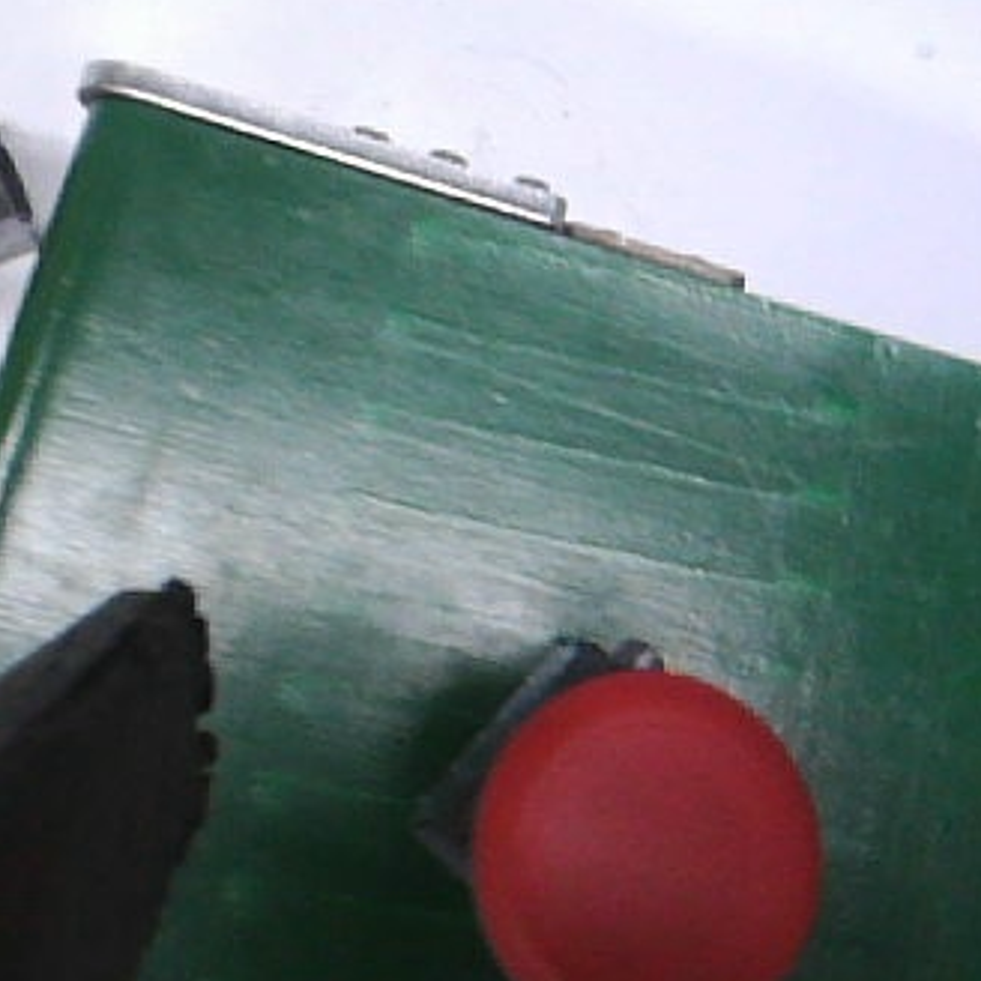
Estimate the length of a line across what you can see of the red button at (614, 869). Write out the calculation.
Physical size ≈ 3.9 cm
Edges: (508, 976), (764, 720)
Apparent size = √((764 − 508)² + (976 − 720)²) = 362 px
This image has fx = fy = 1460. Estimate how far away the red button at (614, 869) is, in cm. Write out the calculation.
Depth = focal length × physical size ÷ apparent size = 1460 × 3.9 ÷ 362 = 15.7 cm
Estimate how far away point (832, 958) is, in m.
0.232
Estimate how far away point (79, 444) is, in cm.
22.6
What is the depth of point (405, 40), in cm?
32.0
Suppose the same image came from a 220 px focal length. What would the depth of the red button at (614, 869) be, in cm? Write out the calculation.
Depth = focal length × physical size ÷ apparent size = 220 × 3.9 ÷ 362 = 2.4 cm
